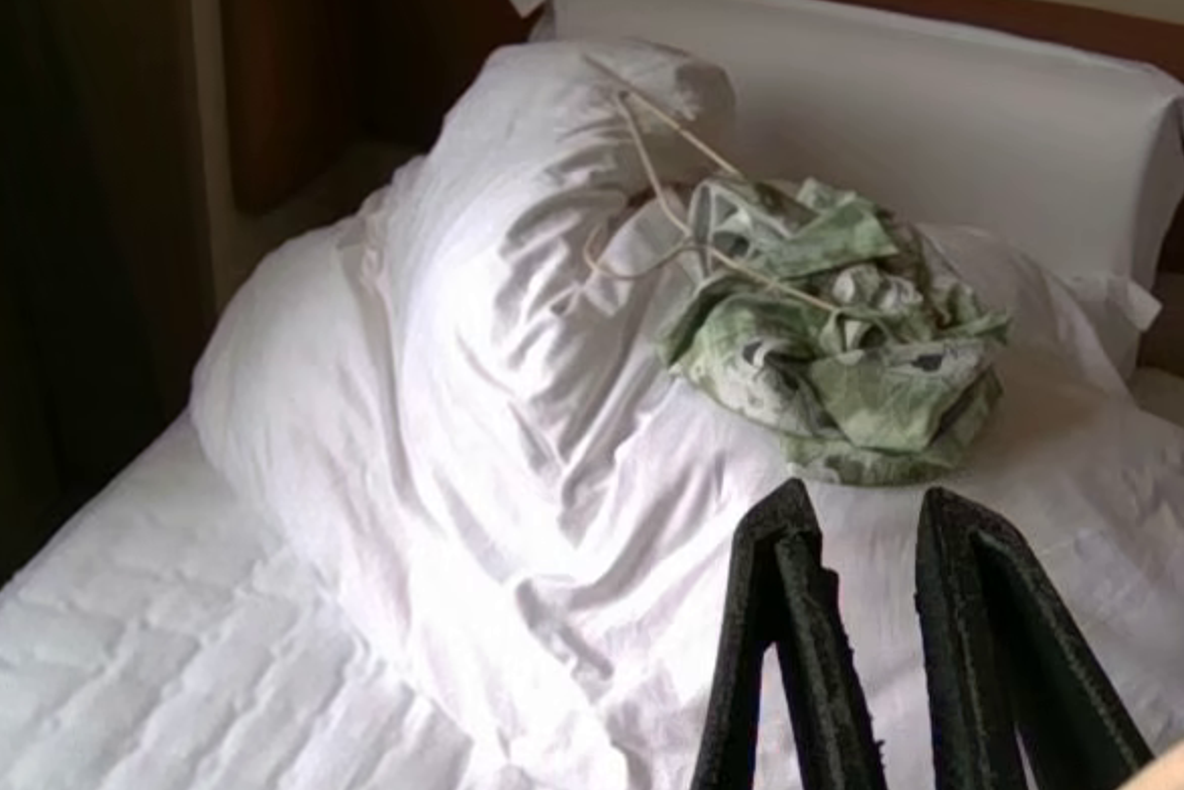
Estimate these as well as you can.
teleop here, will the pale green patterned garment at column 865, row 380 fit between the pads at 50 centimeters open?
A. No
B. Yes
B.
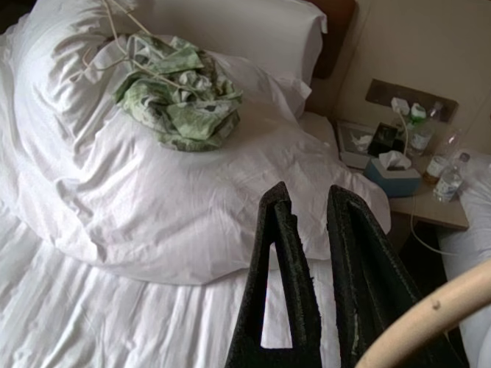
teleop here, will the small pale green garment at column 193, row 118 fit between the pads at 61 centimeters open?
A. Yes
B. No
A.
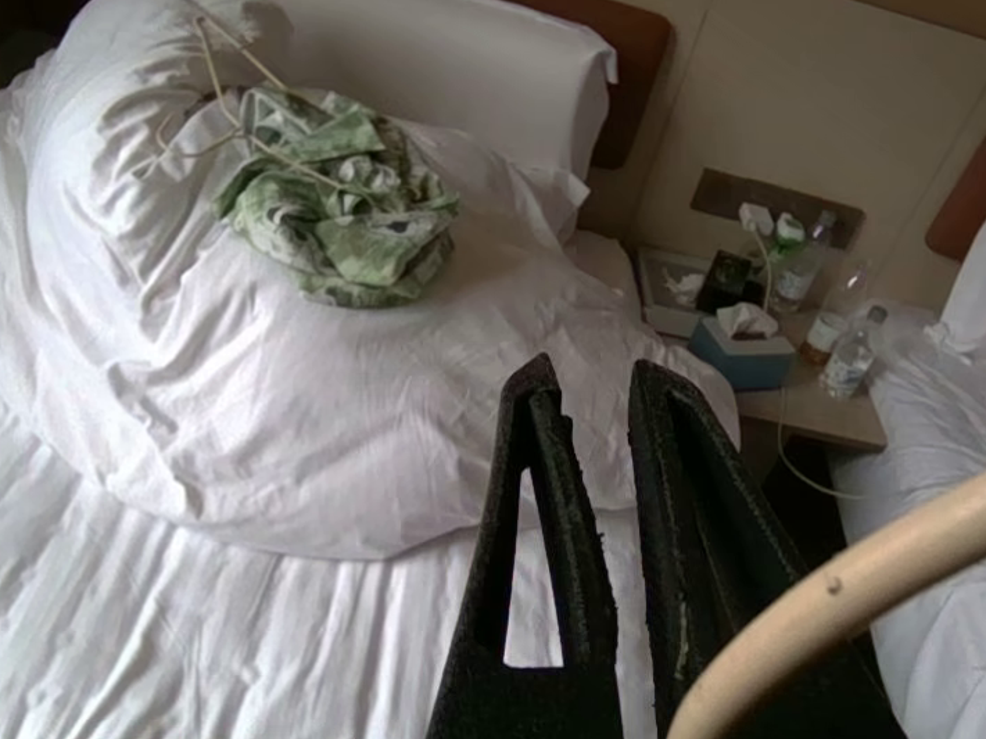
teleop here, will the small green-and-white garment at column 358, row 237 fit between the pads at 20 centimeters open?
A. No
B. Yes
A.
